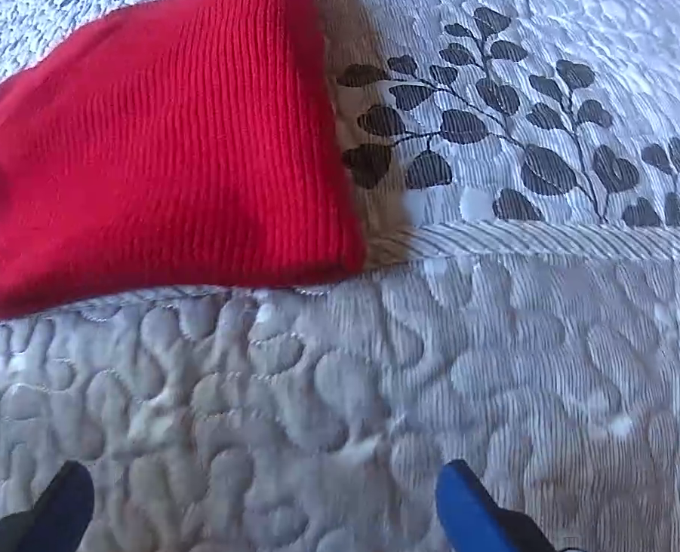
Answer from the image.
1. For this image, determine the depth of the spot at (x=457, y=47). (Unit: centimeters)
roughly 23.9 cm
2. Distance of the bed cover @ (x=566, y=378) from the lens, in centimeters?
roughly 16.0 cm
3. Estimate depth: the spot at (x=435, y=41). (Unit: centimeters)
roughly 24.3 cm
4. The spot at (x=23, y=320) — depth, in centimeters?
roughly 20.0 cm
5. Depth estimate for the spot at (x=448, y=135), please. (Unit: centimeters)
roughly 21.1 cm
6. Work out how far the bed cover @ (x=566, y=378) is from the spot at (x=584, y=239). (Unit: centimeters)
roughly 6.3 cm
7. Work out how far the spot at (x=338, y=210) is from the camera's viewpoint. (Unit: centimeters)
roughly 17.3 cm
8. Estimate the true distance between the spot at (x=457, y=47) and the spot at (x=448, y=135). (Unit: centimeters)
roughly 7.3 cm
